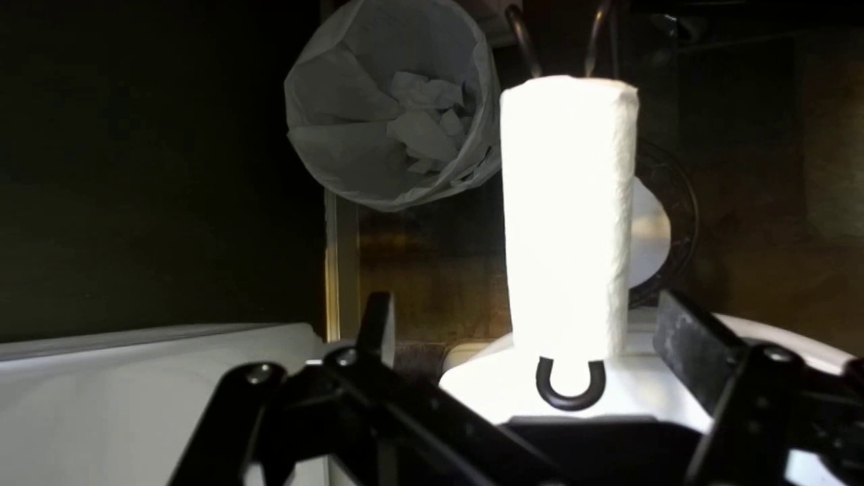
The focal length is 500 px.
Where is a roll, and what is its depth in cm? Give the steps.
Location: (568, 115)
Edge pixels: (555, 359), (571, 77)
Size in the image = sqrt((571 - 555)**2 + (359 - 77)**2) = 282 px
True size ~ 12.6 cm
Depth = focal length * true size / size in the image = 500 * 12.6 / 282 = 22.3 cm
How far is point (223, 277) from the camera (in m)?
0.663
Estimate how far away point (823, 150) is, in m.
0.673
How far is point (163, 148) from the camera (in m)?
0.579
